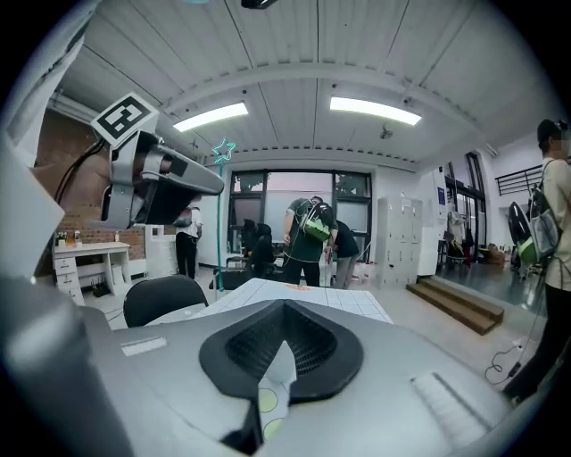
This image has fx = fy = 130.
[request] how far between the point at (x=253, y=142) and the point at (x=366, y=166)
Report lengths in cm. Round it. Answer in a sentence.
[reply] The 3D distance between the point at (x=253, y=142) and the point at (x=366, y=166) comes to 253 cm.
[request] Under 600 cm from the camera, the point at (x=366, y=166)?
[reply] yes
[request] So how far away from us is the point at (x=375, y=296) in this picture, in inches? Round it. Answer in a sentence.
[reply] Seen from the camera, the point at (x=375, y=296) lies at a depth of 76 in.
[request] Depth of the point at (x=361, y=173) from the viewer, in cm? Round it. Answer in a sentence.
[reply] The z-distance from the camera to the point at (x=361, y=173) is 294 cm.
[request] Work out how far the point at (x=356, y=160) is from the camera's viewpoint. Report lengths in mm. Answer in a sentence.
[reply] In camera coordinates, the point at (x=356, y=160) has a depth of 2573 mm.
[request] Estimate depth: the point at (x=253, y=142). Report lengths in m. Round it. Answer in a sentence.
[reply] The point at (x=253, y=142) sits 2.52 m from the camera.
